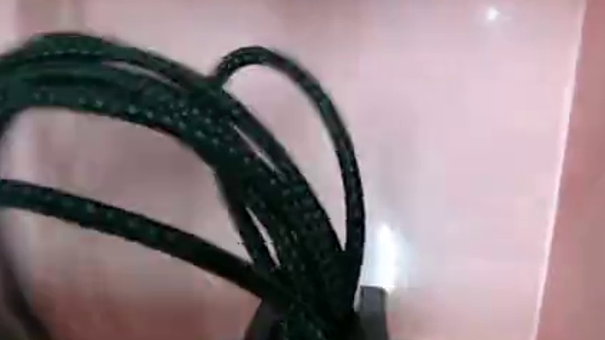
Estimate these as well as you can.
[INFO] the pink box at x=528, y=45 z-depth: 25.4 centimeters.
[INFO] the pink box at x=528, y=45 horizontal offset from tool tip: Right by 8.5 centimeters.
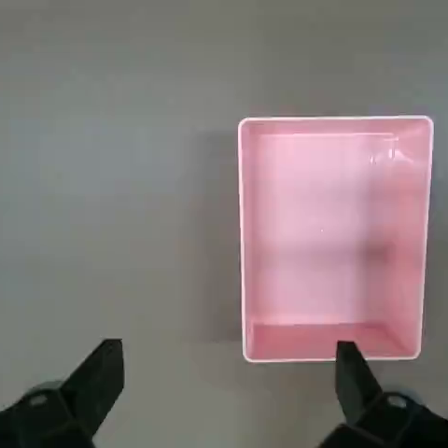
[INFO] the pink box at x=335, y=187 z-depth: 55.1 centimeters.
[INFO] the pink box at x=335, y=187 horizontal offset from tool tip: Right by 13.0 centimeters.
